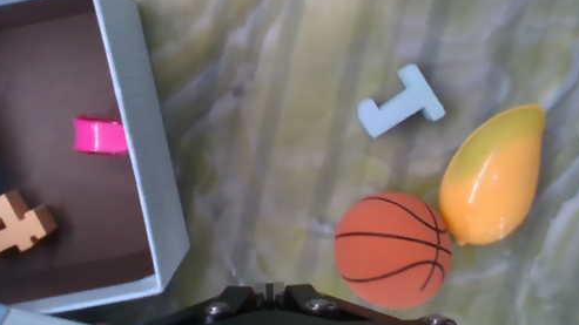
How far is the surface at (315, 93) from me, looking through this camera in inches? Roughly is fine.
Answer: I'd say 12 inches.
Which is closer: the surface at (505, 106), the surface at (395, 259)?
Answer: That's the surface at (395, 259).
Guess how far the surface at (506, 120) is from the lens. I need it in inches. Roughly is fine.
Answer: Approximately 11 inches.
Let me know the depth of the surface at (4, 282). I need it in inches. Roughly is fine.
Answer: The camera is 12 inches from the surface at (4, 282).
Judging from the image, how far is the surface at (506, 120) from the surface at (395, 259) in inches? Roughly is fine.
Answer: Looks like 4 inches.
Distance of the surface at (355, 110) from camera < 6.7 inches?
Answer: no
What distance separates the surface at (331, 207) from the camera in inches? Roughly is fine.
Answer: About 12 inches.
